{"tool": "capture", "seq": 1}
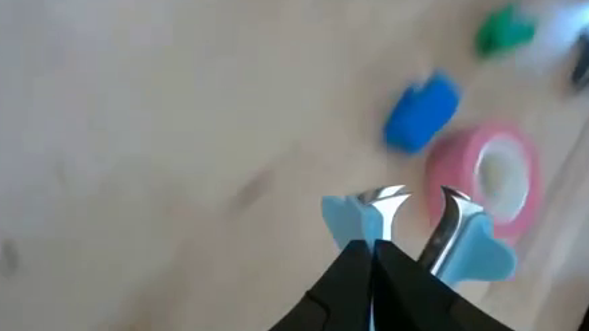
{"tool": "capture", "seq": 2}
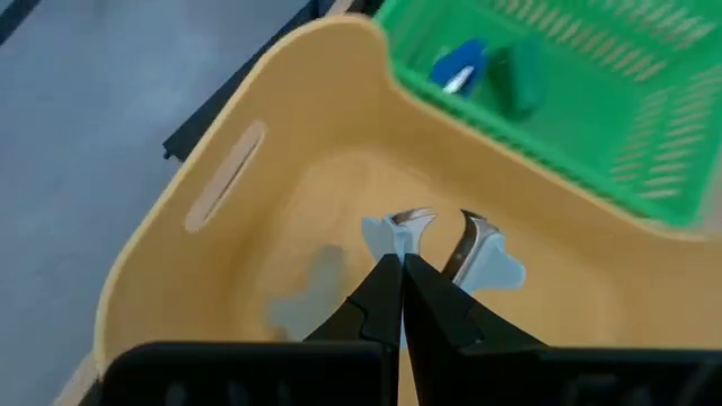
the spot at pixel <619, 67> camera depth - 0.201 metres
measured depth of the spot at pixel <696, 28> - 0.172 metres
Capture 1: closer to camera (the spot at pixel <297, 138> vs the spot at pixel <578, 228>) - The spot at pixel <297, 138>
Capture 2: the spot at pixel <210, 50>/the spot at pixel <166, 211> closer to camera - The spot at pixel <166, 211>
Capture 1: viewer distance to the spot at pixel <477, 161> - 0.219 metres
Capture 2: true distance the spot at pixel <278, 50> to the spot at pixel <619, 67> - 0.192 metres
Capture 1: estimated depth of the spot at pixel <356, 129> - 0.215 metres
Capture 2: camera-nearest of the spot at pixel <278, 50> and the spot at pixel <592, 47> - The spot at pixel <278, 50>
